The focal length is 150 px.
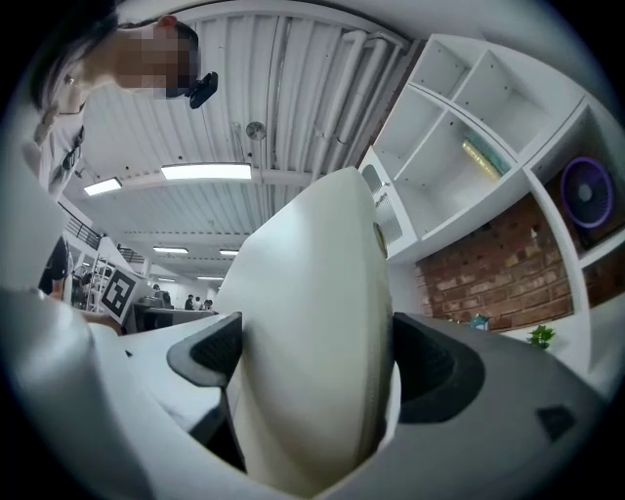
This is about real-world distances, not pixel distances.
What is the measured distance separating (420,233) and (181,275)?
6760 millimetres

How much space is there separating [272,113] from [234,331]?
6.647 feet

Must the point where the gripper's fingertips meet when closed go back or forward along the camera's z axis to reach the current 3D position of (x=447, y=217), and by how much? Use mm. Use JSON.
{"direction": "forward", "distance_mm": 464}

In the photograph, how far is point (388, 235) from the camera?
2.283ft

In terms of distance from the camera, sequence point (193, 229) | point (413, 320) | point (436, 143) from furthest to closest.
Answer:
point (193, 229), point (436, 143), point (413, 320)

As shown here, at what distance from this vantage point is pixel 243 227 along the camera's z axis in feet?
11.137

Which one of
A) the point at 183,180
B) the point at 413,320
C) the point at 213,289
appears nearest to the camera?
the point at 413,320

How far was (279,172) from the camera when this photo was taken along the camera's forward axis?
2.024m

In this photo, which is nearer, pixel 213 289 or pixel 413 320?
pixel 413 320

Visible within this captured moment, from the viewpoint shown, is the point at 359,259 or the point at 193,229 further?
the point at 193,229

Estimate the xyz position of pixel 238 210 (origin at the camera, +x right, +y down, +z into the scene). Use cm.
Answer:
(-155.9, -70.7, 284.4)

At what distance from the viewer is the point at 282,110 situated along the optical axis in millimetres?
1310

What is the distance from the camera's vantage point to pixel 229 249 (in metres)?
3.980

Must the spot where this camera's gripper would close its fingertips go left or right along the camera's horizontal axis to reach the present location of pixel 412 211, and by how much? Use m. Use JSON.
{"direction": "right", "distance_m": 0.442}

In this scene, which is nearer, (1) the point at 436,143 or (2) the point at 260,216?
(1) the point at 436,143

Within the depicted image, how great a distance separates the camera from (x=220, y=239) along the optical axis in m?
3.605

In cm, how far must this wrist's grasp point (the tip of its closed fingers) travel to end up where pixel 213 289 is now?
593.9

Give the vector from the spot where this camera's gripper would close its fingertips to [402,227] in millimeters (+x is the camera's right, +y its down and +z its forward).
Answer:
(392, -128, 471)

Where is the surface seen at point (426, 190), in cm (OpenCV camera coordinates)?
(61.7, -29.3, 66.7)

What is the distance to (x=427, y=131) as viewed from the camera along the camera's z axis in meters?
0.597

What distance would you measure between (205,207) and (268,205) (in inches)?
53.16

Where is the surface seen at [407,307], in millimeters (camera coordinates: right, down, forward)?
(508, 339, 681)

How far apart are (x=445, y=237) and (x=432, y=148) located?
1.245 ft

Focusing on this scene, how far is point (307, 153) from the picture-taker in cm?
186.2

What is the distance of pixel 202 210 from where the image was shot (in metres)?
2.660

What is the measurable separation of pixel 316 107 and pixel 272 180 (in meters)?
1.129

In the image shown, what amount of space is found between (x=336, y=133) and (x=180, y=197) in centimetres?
298.2
